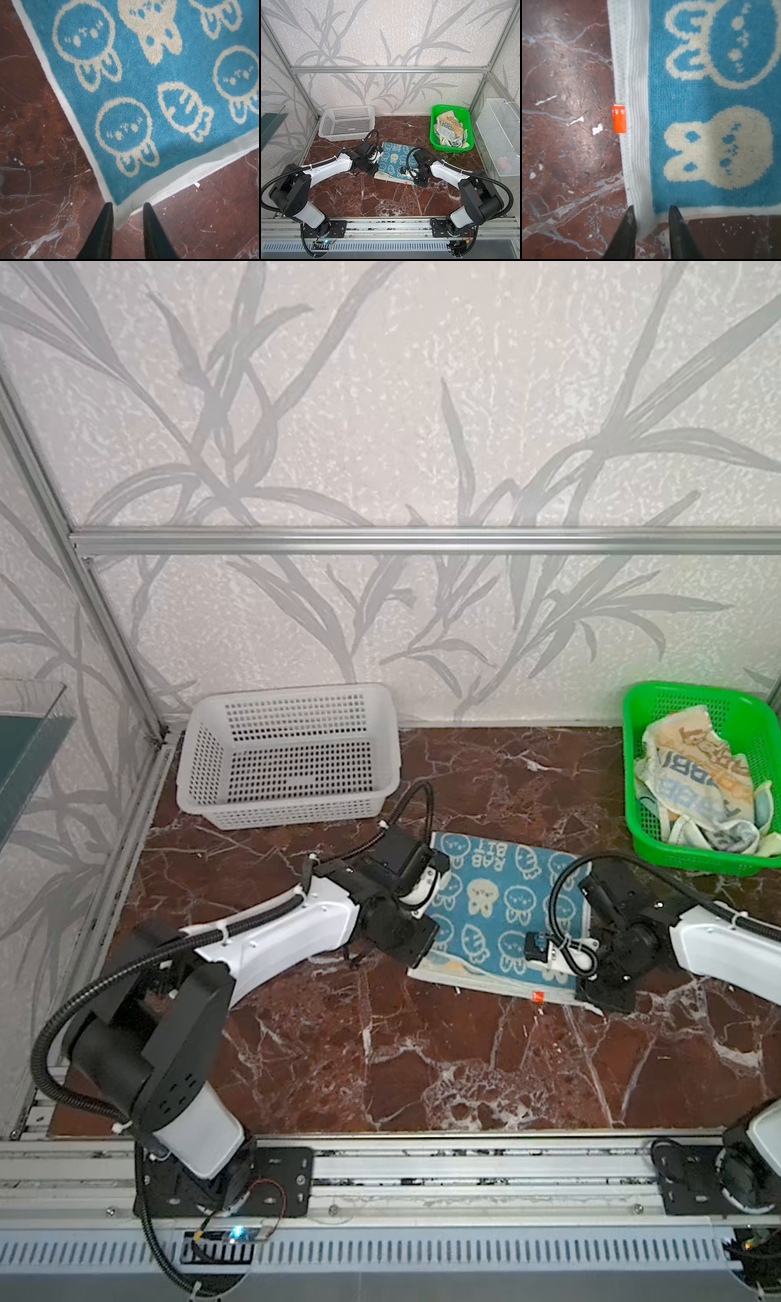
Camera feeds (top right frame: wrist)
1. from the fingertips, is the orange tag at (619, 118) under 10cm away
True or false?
true
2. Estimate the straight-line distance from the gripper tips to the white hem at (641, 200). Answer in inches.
0.3in in a straight line.
